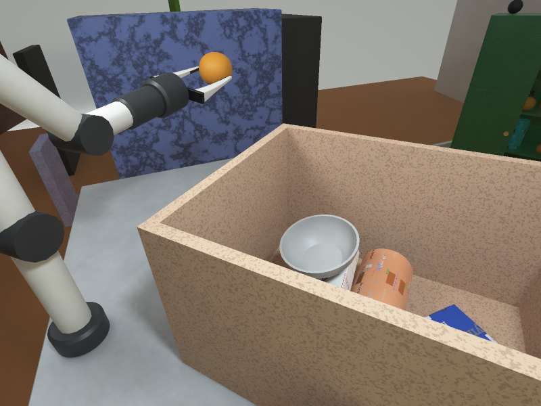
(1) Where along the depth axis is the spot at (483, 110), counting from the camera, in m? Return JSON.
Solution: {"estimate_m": 1.838}
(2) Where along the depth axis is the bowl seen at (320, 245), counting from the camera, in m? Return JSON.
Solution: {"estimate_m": 0.434}
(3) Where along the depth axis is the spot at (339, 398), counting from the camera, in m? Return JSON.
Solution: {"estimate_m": 0.261}
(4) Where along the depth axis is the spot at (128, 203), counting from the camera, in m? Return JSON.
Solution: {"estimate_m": 0.724}
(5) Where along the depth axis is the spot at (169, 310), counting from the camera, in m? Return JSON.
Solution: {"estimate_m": 0.337}
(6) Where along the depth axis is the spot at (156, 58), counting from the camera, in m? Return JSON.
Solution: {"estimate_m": 1.196}
